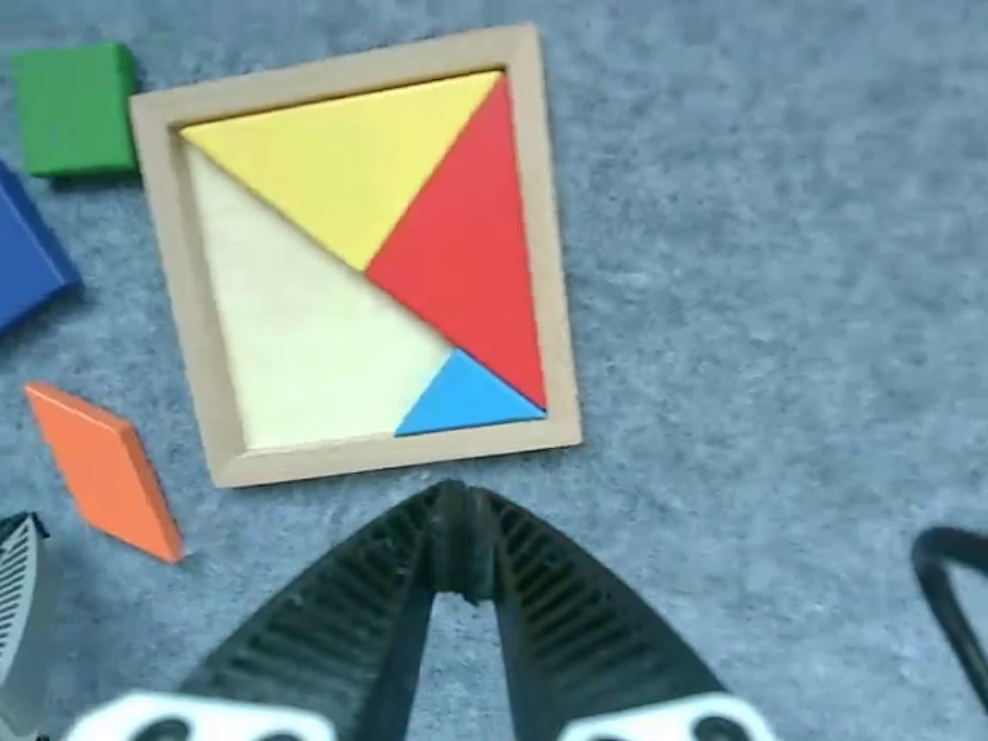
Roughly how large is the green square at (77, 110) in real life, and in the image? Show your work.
Real span ~ 3.9 cm
Edge pixels: (72, 47), (83, 178)
Apparent span = sqrt((83 - 72)**2 + (178 - 47)**2) = 131 px
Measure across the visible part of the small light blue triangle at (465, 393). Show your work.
Real span ~ 2.4 cm
Edge pixels: (460, 350), (470, 427)
Apparent span = sqrt((470 - 460)**2 + (427 - 350)**2) = 78 px
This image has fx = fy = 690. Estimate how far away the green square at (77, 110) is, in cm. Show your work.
Depth = focal length * real span / apparent span = 690 * 3.9 / 131 = 20.5 cm
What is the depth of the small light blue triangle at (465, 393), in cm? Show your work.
Depth = focal length * real span / apparent span = 690 * 2.4 / 78 = 21.2 cm
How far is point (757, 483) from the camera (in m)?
0.22
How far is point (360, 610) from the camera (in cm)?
9.2
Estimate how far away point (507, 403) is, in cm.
21.4
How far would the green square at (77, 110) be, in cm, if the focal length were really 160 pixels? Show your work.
Depth = focal length * real span / apparent span = 160 * 3.9 / 131 = 4.8 cm
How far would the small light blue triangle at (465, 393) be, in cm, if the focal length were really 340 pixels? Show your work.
Depth = focal length * real span / apparent span = 340 * 2.4 / 78 = 10.5 cm
